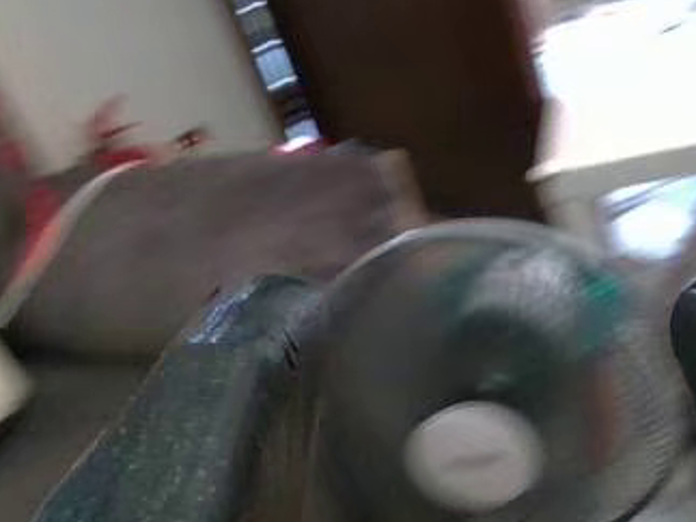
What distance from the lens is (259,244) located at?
0.885m

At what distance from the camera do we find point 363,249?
88.6cm

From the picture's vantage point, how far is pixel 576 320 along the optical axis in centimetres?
74.9

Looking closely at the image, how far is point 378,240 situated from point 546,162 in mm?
458

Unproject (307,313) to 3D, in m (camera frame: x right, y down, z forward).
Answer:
(-0.004, 0.005, 0.089)

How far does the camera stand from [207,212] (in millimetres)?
948

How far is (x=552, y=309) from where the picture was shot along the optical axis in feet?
2.468

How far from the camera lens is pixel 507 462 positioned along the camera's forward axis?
27.93 inches

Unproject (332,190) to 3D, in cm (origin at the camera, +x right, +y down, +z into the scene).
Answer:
(-1.5, -7.3, 91.1)

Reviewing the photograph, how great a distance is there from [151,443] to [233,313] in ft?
0.067

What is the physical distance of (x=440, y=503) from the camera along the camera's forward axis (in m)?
0.756

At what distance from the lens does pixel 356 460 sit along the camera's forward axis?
2.627ft

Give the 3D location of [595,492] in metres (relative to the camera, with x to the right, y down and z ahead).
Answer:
(0.219, 0.205, 0.759)

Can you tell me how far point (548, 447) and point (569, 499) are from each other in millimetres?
64

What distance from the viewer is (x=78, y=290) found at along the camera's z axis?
102.1 centimetres
